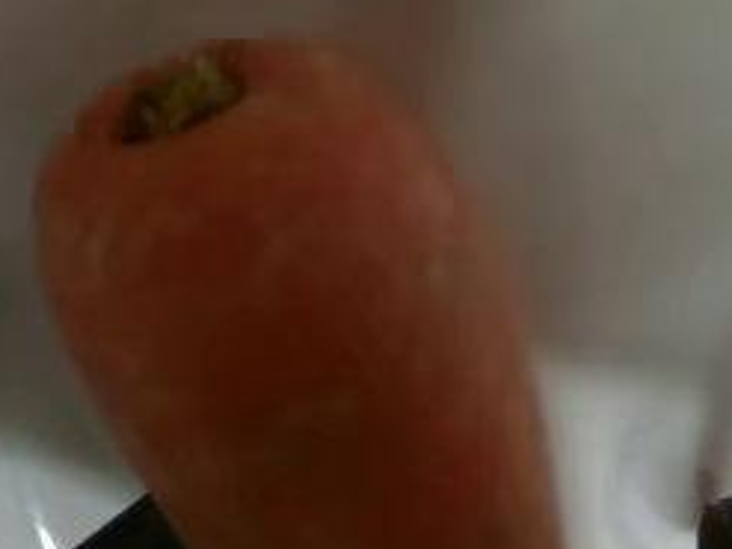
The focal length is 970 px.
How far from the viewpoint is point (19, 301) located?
8.7 centimetres

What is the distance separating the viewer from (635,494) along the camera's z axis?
9.7cm

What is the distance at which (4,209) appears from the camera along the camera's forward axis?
82 millimetres

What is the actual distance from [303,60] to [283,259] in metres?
0.016

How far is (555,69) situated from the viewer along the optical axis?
0.250 feet

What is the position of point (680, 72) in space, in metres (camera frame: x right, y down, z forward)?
(0.026, -0.017, 0.077)

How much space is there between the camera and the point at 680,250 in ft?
0.282

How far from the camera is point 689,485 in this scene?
3.86 inches

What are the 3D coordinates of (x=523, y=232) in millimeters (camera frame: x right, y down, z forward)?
(14, -4, 83)

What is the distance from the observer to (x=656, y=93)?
0.078 metres

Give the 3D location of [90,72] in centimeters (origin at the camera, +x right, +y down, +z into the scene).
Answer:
(-2.1, -1.6, 7.6)

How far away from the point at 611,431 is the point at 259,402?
0.124 ft

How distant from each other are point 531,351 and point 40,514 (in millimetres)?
50

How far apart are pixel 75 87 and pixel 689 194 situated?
5.2cm

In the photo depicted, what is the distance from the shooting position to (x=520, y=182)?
0.081m

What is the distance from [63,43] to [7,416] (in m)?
0.037

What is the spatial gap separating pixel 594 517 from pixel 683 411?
0.047 feet

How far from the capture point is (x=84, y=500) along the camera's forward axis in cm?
9.7
